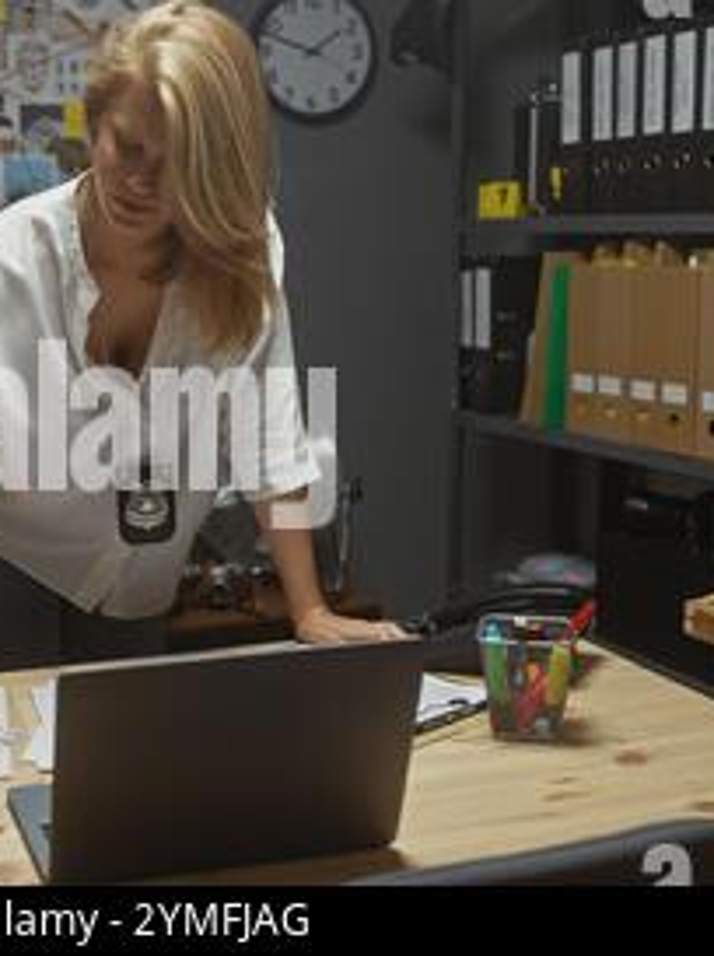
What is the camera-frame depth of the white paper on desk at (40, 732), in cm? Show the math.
Opposite edges: (45, 681), (38, 772)
True size across the view ≈ 8.9 cm
Apparent size = √((45 - 38)² + (772 - 681)²) = 91 px
Focal length ≈ 1460 px
Distance from the camera = focal length · true size / apparent size = 1460 · 8.9 / 91 = 142.8 cm
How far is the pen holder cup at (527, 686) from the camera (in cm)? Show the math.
Opposite edges: (527, 614), (527, 742)
True size across the view ≈ 12.3 cm
Apparent size = 742 - 614 = 128 px
Distance from the camera = focal length · true size / apparent size = 1460 · 12.3 / 128 = 140.3 cm
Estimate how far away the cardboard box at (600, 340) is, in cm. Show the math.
Opposite edges: (601, 261), (598, 437)
True size across the view ≈ 34.6 cm
Apparent size = √((601 - 598)² + (437 - 261)²) = 176 px
Distance from the camera = focal length · true size / apparent size = 1460 · 34.6 / 176 = 287.0 cm
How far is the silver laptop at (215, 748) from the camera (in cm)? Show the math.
Opposite edges: (6, 798), (412, 748)
True size across the view ≈ 29.8 cm
Apparent size = √((412 - 6)² + (798 - 748)²) = 409 px
Distance from the camera = focal length · true size / apparent size = 1460 · 29.8 / 409 = 106.4 cm
